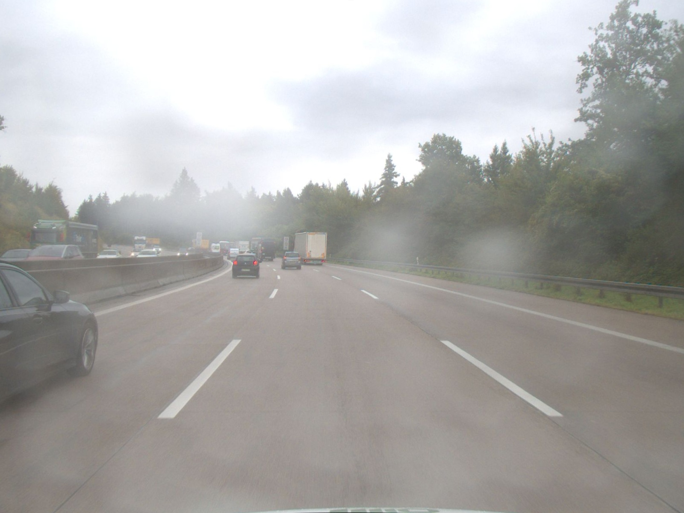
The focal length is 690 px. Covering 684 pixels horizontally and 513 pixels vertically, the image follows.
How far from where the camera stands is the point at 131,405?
23.1 ft

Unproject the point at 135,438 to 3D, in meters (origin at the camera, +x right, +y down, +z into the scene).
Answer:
(-1.73, 1.45, 5.80)

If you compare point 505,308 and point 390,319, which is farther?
point 505,308

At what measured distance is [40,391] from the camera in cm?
719

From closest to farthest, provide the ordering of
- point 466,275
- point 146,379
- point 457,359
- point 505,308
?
point 146,379, point 457,359, point 505,308, point 466,275

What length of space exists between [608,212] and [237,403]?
29.8m

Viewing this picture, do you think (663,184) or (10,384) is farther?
(663,184)

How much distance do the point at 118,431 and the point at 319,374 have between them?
3.41m

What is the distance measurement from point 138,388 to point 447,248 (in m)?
58.1

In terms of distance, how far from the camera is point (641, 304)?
2103 cm

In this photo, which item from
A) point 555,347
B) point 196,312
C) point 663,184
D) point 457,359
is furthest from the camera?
point 663,184

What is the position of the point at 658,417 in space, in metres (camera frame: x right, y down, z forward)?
(3.03, 1.47, 6.59)

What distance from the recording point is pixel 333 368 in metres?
9.32

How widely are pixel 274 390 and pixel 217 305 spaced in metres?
13.0

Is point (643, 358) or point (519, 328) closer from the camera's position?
point (643, 358)

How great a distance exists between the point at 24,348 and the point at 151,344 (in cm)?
526

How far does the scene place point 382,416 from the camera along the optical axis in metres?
6.53

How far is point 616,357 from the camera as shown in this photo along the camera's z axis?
34.4ft

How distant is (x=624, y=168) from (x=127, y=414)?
88.0ft

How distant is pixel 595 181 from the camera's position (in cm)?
3917

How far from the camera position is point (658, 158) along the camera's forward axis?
2625cm

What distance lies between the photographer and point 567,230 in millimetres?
37803

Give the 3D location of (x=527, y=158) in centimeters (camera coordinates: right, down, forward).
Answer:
(1397, -702, 5184)
